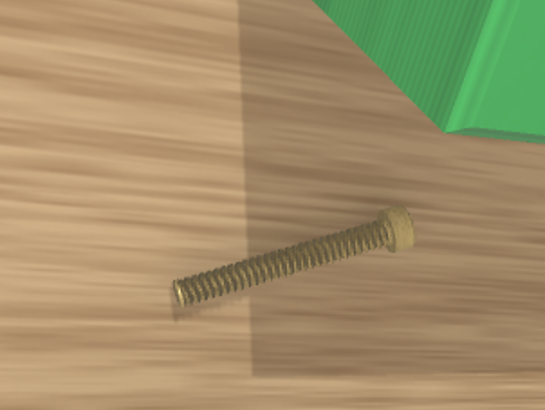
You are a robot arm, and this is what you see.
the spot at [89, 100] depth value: 9.4 centimetres
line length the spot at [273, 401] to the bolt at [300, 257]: 2.2 centimetres
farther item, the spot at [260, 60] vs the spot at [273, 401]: The spot at [273, 401]
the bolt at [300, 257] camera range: 10.7 centimetres
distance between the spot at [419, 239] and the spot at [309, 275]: 1.3 centimetres
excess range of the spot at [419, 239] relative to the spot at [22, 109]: 2.3 centimetres
